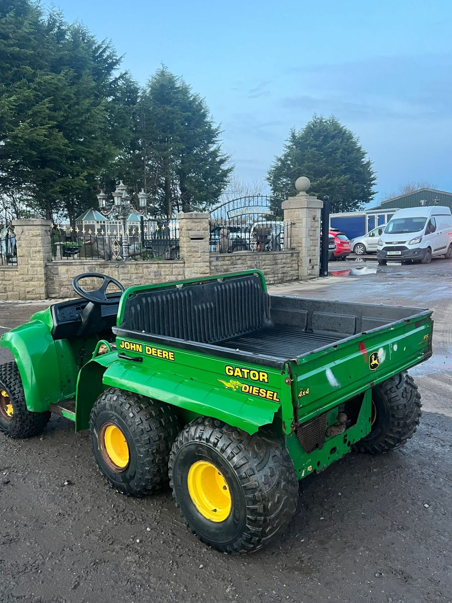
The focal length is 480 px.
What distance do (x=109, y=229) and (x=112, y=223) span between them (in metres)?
3.00

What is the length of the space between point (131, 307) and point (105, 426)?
2.80 ft

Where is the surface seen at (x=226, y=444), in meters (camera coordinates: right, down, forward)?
(0.00, 0.77, 2.58)

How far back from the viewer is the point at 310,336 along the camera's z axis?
171 inches

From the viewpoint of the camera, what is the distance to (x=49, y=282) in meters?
13.5

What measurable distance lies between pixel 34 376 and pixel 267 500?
2242 mm

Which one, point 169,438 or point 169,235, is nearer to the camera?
point 169,438

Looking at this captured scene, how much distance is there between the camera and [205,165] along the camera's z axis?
40.6m

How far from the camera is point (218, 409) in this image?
2.56 m

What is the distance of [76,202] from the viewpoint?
2913cm

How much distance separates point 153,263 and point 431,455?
10.9 metres

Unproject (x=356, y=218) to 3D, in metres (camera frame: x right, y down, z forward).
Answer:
(8.80, -5.57, 32.75)

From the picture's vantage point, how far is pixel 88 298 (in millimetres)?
3860

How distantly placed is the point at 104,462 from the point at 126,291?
120 cm

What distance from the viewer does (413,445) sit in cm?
407

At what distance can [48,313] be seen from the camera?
4081 millimetres

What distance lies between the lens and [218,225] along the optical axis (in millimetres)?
14835

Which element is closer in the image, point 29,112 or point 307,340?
point 307,340

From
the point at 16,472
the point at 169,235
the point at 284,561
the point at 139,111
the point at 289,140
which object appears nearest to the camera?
the point at 284,561

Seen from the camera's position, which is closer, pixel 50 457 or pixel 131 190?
pixel 50 457

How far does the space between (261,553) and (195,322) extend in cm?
189

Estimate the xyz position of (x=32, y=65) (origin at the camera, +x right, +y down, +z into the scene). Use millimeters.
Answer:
(-9236, -11258, 23416)

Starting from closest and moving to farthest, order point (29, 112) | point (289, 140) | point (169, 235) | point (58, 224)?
1. point (169, 235)
2. point (58, 224)
3. point (29, 112)
4. point (289, 140)
